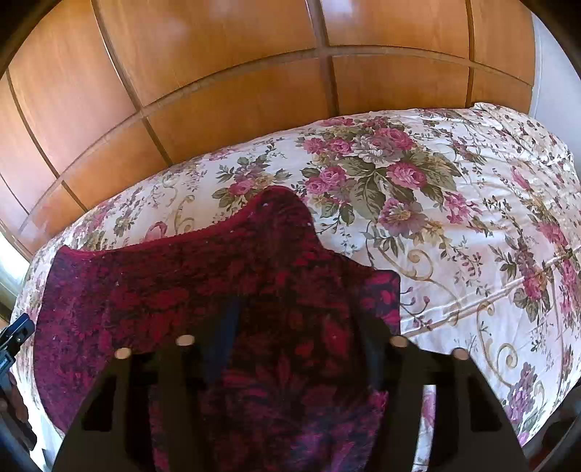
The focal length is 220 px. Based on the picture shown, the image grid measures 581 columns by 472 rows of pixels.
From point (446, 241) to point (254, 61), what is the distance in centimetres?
42.6

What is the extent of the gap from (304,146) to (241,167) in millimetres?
100

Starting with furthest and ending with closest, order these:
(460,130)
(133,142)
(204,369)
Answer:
(133,142) > (460,130) > (204,369)

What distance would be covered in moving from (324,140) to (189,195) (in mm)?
224

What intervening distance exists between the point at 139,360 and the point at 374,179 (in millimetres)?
282

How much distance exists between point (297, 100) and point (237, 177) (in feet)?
0.754

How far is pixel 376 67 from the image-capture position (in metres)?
0.328

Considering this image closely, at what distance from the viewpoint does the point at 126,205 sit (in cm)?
35.7

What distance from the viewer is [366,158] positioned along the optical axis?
0.935ft

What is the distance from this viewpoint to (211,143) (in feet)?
1.441

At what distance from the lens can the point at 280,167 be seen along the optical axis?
0.301 meters

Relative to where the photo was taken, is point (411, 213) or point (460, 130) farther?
point (460, 130)

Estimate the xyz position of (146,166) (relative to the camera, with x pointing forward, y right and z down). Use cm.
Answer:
(45.0, -36.0, -18.9)

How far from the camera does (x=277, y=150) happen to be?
324mm

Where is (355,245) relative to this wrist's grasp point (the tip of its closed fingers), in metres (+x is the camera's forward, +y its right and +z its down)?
(0.081, 0.061, -0.034)

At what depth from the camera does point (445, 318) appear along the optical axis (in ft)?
0.474

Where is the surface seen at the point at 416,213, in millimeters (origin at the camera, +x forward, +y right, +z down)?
(217, 138, -32)

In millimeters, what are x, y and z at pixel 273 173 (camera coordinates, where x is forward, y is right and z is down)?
(296, -24, -94)

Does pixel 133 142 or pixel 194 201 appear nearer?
pixel 194 201

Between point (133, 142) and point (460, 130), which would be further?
point (133, 142)

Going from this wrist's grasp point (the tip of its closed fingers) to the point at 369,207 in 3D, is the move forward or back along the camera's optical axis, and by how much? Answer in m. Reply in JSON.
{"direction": "forward", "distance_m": 0.105}

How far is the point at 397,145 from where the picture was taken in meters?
0.291

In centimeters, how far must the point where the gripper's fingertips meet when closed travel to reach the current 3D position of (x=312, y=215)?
13.1

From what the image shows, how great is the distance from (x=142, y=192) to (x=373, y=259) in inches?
16.33

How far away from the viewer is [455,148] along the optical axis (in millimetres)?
269

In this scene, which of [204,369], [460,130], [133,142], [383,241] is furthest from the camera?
[133,142]

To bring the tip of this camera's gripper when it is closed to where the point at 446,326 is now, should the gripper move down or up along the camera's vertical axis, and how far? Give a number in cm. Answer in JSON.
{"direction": "down", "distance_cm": 3.2}
